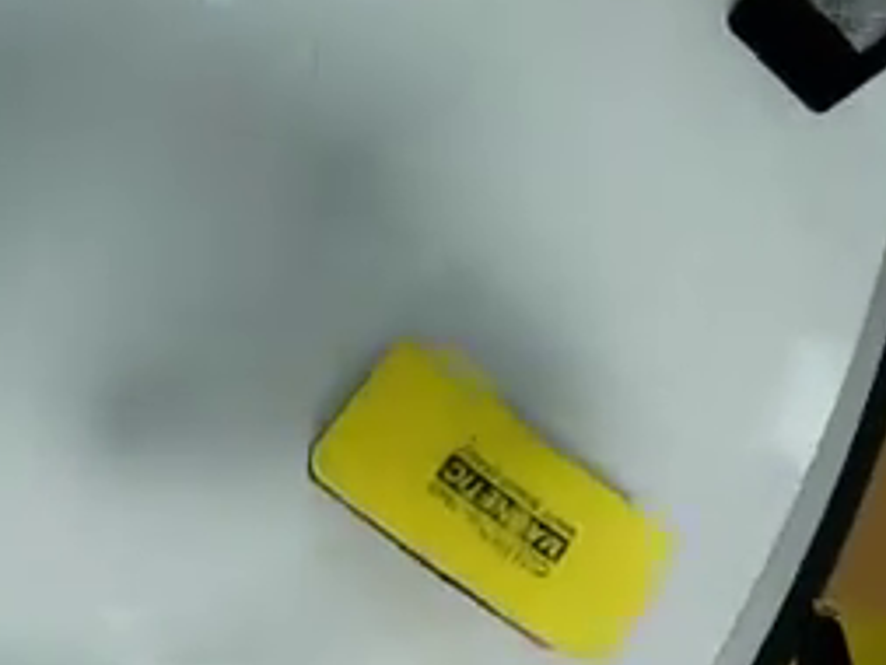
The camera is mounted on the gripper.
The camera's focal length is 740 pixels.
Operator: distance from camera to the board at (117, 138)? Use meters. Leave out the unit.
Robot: 0.239
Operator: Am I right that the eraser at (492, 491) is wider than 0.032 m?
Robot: yep
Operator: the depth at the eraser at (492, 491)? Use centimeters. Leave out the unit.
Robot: 20.4
